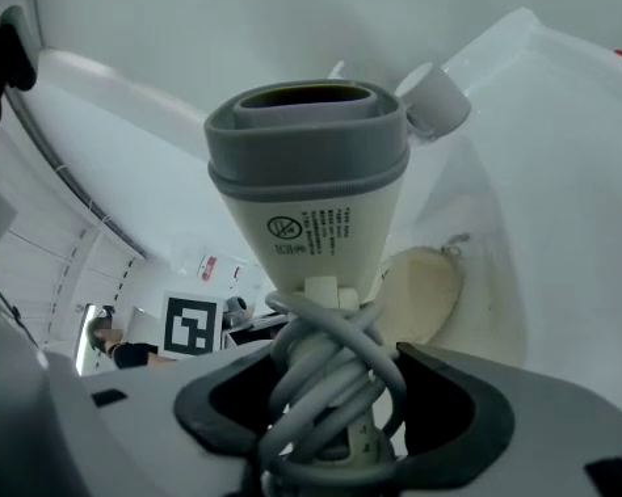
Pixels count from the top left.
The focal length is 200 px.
Q: how far away is the hair dryer near 305,168 from the camera in this shot
A: 4.9 centimetres
Q: So how far away from us is the point at 295,235 in this picture?
A: 6.5 centimetres
Q: Given 9.6 centimetres, is the point at 332,373 nearer the camera than that? (yes/no)
A: Yes
Q: Check whether the distance from the camera to the point at 444,243 exceeds 40 centimetres. (yes/no)
A: No
